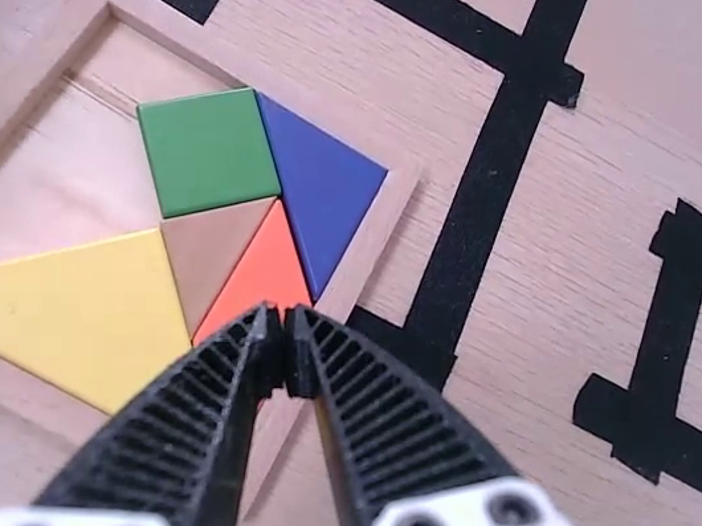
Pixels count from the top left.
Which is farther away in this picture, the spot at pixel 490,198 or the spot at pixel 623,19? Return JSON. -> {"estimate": "spot at pixel 623,19"}
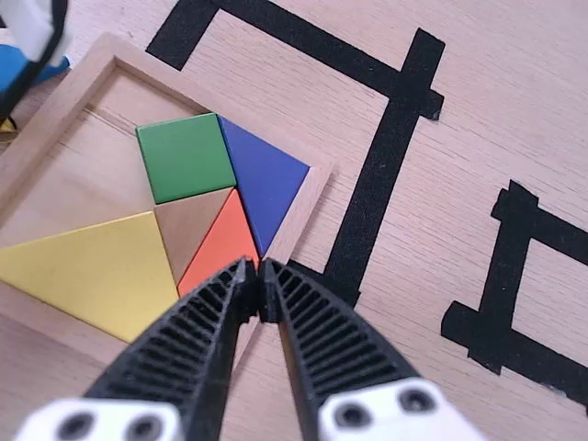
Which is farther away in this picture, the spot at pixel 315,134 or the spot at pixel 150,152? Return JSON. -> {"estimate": "spot at pixel 315,134"}
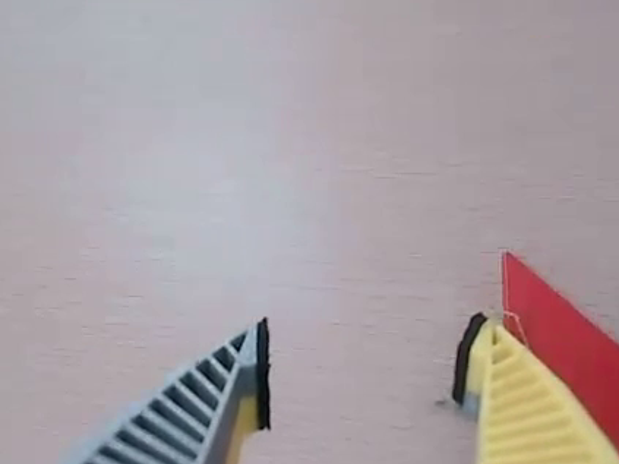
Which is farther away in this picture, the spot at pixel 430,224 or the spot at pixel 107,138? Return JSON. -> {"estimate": "spot at pixel 107,138"}
